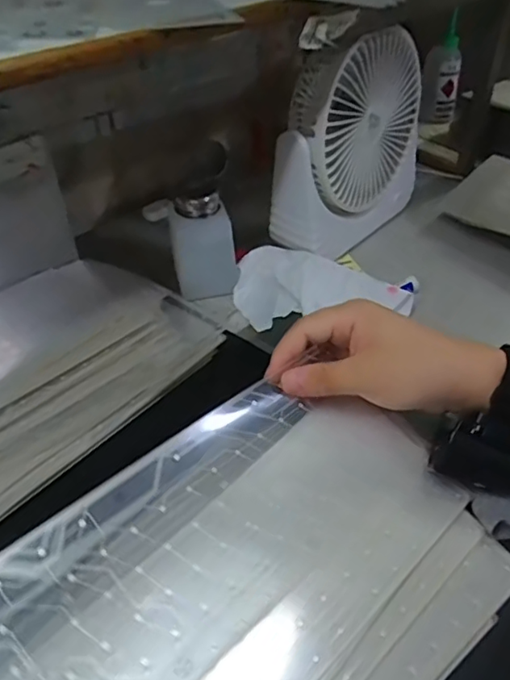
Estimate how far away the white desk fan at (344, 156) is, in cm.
55.8
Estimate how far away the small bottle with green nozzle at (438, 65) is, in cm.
81.7
